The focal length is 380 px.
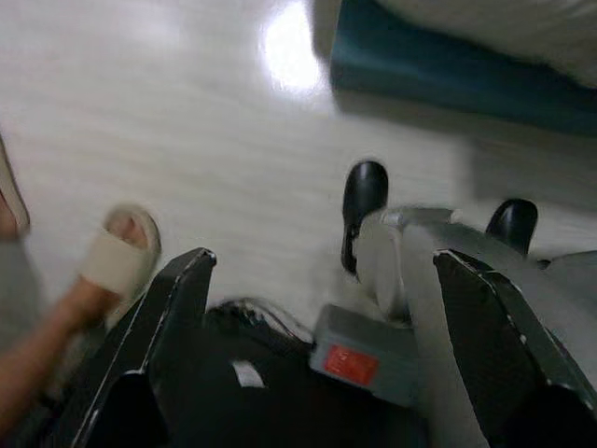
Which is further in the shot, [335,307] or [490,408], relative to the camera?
[335,307]

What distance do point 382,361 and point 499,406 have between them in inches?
19.53

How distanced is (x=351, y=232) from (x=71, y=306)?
17.61 inches

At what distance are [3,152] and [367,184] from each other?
605 millimetres

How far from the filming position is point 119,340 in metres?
0.071

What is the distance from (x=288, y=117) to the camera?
60.2cm

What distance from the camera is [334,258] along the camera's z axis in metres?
0.635

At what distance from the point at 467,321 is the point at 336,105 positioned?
1.778 feet

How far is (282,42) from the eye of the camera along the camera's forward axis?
1.913 ft

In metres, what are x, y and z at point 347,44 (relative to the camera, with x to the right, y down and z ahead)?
(0.051, -0.202, 0.430)

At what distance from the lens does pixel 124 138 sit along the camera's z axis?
624 millimetres

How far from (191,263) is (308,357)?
563 mm

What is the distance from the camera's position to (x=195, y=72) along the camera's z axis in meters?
0.598

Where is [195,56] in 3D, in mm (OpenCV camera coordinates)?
(-168, -260, 594)

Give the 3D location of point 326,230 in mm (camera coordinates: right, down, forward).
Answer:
(41, 12, 628)

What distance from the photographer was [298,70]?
0.590m

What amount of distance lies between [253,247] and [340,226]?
15.2 centimetres

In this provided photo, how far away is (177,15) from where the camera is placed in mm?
587

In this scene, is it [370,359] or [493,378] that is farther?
[370,359]

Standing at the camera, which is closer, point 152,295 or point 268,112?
point 152,295

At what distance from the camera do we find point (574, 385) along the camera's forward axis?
0.063 metres
